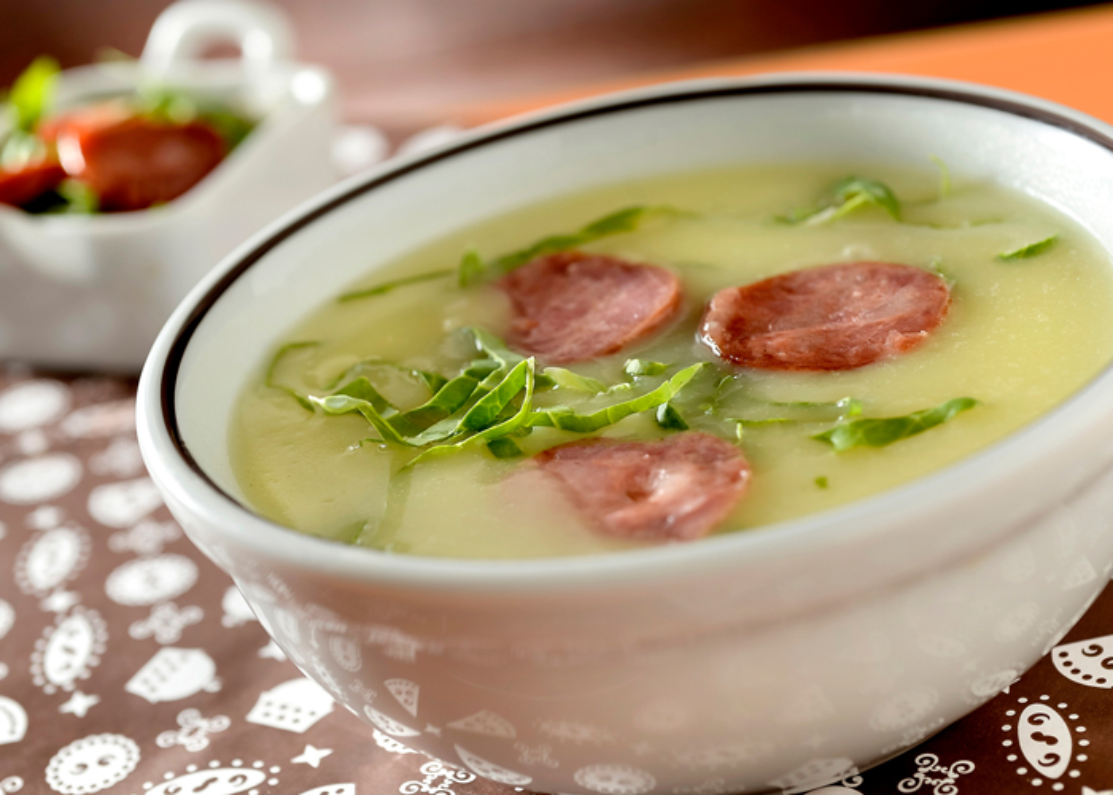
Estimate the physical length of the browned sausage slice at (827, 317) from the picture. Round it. 0.03 m
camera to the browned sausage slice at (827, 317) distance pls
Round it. 0.25 m
